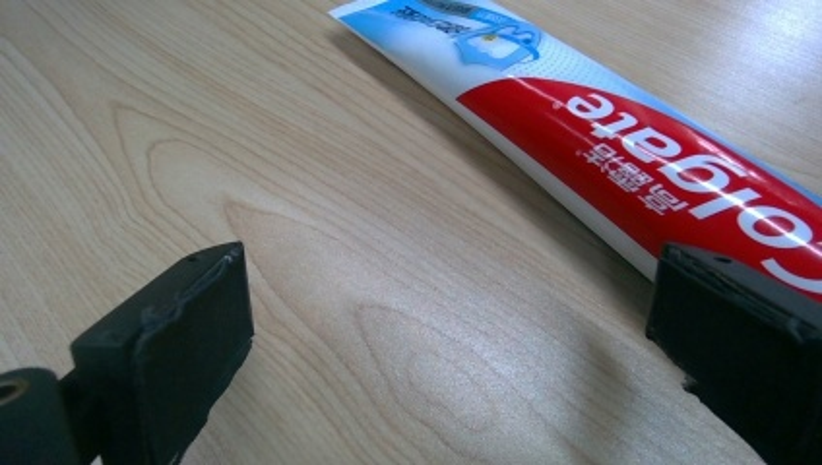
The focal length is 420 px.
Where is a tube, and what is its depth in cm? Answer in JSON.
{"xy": [621, 146], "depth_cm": 10.5}
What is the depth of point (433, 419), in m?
0.10
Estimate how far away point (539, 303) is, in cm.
11.8
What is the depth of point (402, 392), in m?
0.11
